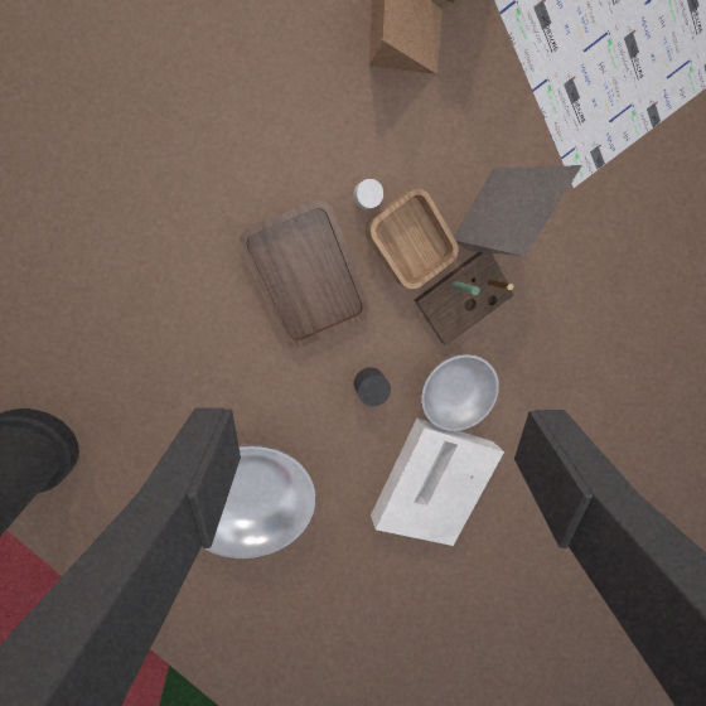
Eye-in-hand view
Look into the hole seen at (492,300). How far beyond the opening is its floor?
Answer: approximately 1 centimetre
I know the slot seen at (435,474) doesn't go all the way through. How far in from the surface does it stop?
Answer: approximately 2 centimetres
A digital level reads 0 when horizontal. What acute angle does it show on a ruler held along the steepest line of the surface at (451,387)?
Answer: approximately 0°
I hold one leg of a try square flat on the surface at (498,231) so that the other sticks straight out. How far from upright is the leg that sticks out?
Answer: approximately 77°
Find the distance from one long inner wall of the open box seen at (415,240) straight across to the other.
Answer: approximately 6 centimetres
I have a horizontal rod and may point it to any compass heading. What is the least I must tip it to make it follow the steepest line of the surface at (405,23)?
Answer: approximately 37°
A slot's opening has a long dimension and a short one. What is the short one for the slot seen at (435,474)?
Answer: approximately 2 centimetres
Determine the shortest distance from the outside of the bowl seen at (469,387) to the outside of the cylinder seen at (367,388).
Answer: approximately 4 centimetres
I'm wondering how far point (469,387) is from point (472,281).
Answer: approximately 13 centimetres
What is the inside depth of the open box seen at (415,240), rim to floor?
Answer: approximately 2 centimetres
